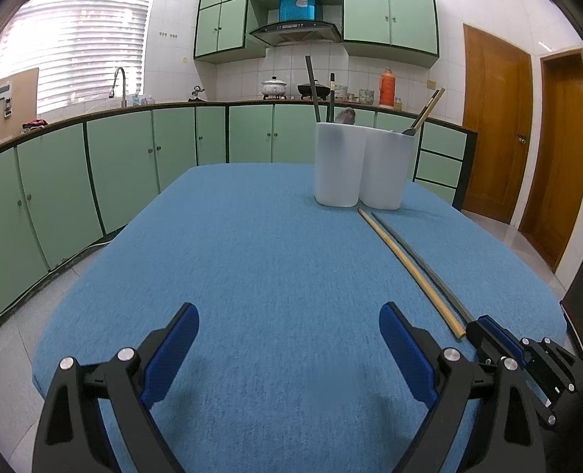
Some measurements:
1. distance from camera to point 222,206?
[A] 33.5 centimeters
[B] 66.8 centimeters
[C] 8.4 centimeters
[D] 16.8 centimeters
[A]
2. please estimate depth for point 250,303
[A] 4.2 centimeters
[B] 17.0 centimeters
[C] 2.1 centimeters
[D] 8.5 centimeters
[B]
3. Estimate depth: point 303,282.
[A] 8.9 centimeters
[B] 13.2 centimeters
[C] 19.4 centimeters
[C]
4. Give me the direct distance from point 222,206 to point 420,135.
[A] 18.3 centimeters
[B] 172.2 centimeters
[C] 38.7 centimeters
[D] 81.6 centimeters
[B]
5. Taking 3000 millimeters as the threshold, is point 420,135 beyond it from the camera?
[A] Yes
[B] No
[B]
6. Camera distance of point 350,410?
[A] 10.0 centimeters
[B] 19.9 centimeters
[A]
